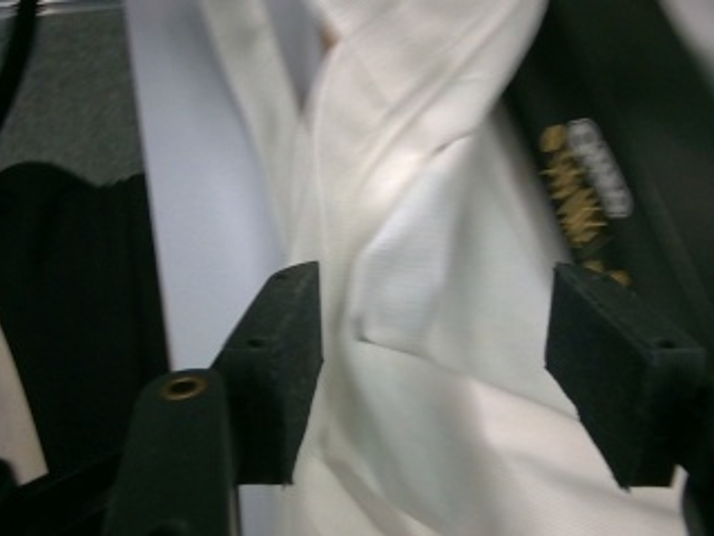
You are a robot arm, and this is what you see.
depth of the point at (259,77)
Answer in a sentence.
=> It's 22.0 centimetres away.
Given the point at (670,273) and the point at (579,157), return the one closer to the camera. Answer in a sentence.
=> The point at (670,273) sits closer.
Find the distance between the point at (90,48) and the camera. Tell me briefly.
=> Around 106.3 centimetres.
